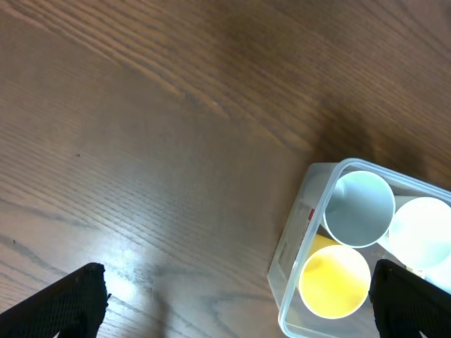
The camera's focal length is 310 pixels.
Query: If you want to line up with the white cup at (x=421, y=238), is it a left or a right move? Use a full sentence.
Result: The white cup at (x=421, y=238) is positioned to the gripper's right.
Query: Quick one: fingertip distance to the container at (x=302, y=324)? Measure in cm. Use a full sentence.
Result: The gap between the jaw tips and the container at (x=302, y=324) is about 26.4 cm.
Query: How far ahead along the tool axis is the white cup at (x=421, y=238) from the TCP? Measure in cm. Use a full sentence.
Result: Depth-wise, along the approach, the white cup at (x=421, y=238) lies in front of the fingers by 18.4 cm.
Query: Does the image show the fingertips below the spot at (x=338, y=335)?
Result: No.
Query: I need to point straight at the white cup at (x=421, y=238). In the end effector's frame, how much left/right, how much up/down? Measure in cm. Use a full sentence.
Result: To line the gripper up with the white cup at (x=421, y=238) in its own frame, it should move 19.8 cm right and 13.3 cm down.
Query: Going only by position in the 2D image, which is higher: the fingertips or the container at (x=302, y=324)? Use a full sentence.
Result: The fingertips are higher in the 2D image.
